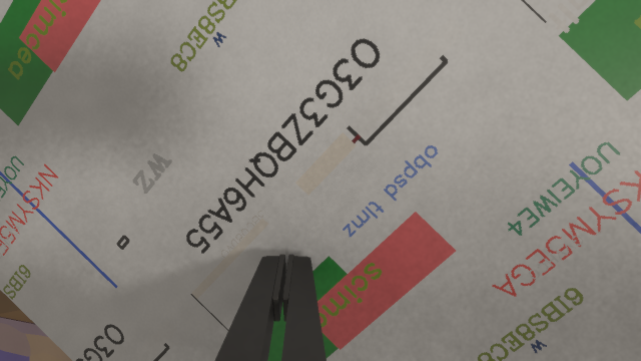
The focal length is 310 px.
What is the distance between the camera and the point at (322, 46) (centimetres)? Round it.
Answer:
9 centimetres
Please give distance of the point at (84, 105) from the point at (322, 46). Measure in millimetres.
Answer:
82 millimetres
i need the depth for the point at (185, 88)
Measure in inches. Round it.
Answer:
4 inches
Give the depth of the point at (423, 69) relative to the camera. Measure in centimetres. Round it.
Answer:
9 centimetres
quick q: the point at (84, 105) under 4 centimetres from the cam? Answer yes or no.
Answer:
no
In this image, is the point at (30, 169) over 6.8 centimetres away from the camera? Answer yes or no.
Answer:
yes
